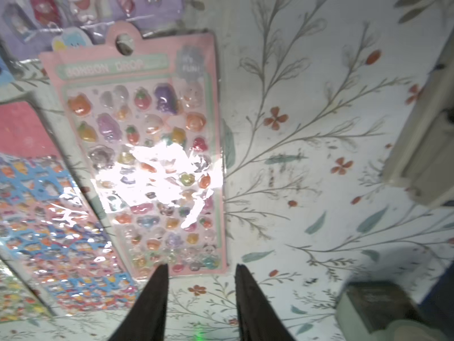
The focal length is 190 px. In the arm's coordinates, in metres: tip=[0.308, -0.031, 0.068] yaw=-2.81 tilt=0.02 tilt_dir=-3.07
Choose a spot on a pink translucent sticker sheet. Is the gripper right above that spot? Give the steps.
Pink translucent sticker sheet: pixel (140, 101)
Going straight down, the gripper lands at: (204, 198)
Offset right in the picture ~ -0.040 m
Offset up in the picture ~ 0.069 m
Picture right, in the arm's axes = (cos(yaw), sin(yaw)) = (cos(-2.81), sin(-2.81)) = (-0.946, -0.326)
Picture up, in the arm's axes = (-sin(yaw), cos(yaw)) = (0.326, -0.946)
Move = offset right * picture right + offset up * picture up = -0.040 * (-0.946, -0.326) + 0.069 * (0.326, -0.946) = (0.060, -0.052) m
New position = tip + move = (0.308, -0.031) + (0.060, -0.052) = (0.368, -0.083) m
Distance to move = sqrt(0.060**2 + (-0.052)**2) = 0.079 m
Lined up (within 0.02 m)? 0.079 >= 0.02, so no
